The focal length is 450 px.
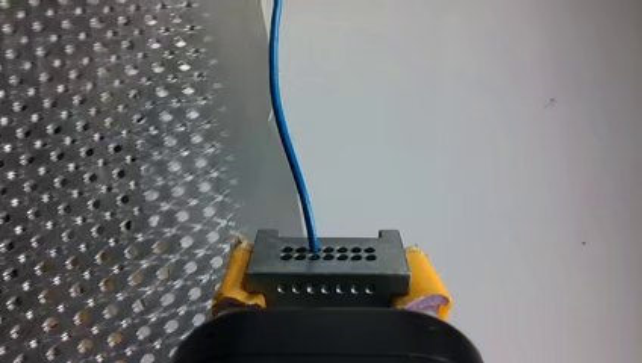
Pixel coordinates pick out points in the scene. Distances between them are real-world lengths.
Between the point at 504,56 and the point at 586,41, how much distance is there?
281mm

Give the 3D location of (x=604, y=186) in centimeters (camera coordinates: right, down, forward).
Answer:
(77.4, -2.0, 125.7)

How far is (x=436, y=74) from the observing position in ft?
3.83

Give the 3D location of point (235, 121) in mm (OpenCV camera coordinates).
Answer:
(-72, -59, 373)

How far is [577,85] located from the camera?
127.7 centimetres

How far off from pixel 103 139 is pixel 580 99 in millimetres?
1299

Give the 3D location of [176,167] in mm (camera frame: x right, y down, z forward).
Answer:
(-115, -21, 358)

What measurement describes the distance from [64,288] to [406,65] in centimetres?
99.2

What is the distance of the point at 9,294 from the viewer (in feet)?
1.05

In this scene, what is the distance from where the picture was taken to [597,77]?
1.30 metres

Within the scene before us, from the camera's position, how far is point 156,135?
35.7 cm

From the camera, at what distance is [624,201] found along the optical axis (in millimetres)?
1266

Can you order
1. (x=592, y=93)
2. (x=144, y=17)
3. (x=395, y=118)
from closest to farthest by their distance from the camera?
(x=144, y=17) → (x=395, y=118) → (x=592, y=93)

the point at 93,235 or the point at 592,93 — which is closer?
the point at 93,235

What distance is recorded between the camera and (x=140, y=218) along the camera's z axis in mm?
346

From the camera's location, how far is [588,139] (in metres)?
1.26

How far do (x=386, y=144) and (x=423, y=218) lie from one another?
0.20 metres

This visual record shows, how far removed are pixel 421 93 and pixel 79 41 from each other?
92.2 centimetres

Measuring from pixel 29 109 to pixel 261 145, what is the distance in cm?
17.2

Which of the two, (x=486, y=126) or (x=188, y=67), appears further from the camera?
(x=486, y=126)

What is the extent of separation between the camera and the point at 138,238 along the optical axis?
1.131 feet

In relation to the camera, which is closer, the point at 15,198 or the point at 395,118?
the point at 15,198

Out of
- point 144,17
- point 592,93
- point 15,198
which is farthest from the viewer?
point 592,93
